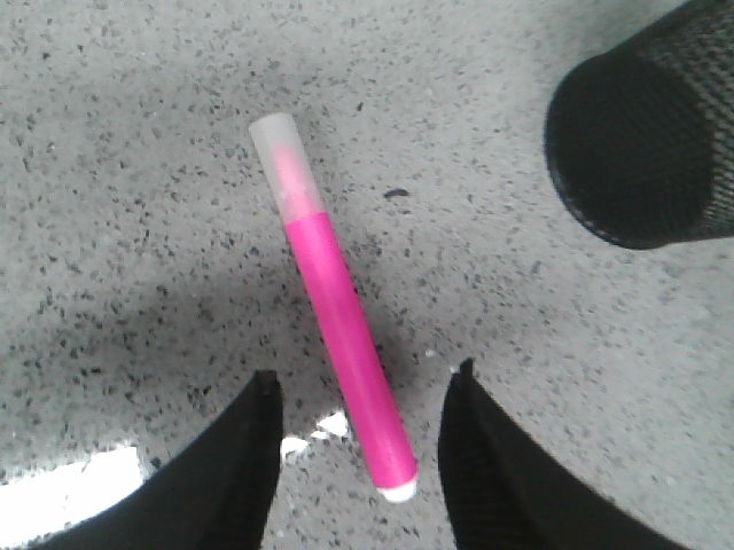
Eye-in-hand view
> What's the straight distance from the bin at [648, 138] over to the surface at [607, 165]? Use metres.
0.021 metres
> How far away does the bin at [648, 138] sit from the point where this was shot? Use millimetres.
182 millimetres
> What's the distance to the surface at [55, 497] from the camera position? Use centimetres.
17.0 centimetres
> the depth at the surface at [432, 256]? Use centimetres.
20.8 centimetres
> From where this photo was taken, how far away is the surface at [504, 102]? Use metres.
0.221 metres
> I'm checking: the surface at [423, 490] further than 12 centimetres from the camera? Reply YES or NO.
YES
